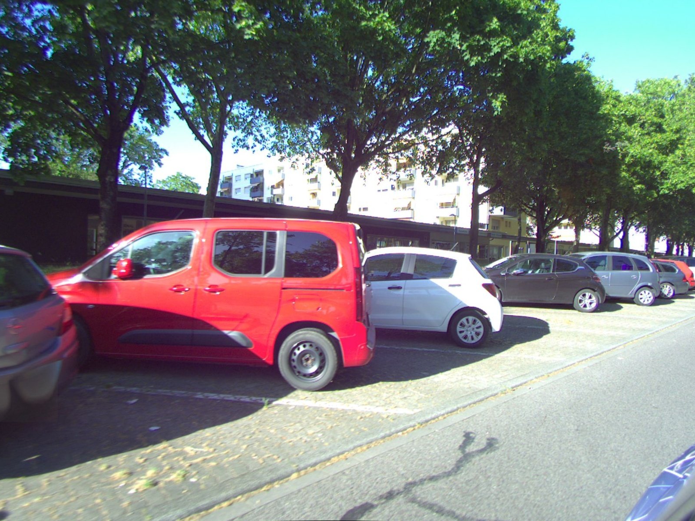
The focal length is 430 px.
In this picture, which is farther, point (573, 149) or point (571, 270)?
point (573, 149)

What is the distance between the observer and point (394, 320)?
23.1 feet

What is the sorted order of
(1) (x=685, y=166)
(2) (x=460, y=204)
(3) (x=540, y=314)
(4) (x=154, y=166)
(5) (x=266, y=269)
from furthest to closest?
(2) (x=460, y=204) > (4) (x=154, y=166) > (1) (x=685, y=166) > (3) (x=540, y=314) > (5) (x=266, y=269)

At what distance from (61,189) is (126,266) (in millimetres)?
17269

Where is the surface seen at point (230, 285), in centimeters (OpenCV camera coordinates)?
(-125, 26, 457)

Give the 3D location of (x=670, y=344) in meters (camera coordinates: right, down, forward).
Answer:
(5.73, 1.43, 7.90)

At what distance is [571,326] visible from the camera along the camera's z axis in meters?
8.99

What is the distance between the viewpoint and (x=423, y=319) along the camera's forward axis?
701 centimetres

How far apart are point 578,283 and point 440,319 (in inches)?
256

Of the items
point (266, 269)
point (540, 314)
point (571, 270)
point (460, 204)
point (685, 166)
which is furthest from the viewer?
point (460, 204)

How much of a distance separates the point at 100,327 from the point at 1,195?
61.1 feet

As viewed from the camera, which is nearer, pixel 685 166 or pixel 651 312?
pixel 651 312

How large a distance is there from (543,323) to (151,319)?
7.83 m

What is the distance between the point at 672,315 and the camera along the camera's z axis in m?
11.5

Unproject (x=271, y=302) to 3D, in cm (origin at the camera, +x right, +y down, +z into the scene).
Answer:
(-80, 43, 454)

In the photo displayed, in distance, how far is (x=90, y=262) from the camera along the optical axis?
15.6 feet

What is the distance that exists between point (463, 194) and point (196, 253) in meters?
55.2

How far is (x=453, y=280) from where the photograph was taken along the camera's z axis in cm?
698

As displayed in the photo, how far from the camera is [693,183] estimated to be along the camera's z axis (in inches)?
1250

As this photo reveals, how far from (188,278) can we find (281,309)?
3.54 feet

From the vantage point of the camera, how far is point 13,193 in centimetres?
1849

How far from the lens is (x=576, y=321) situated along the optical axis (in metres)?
9.66

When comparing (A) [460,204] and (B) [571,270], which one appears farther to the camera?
(A) [460,204]
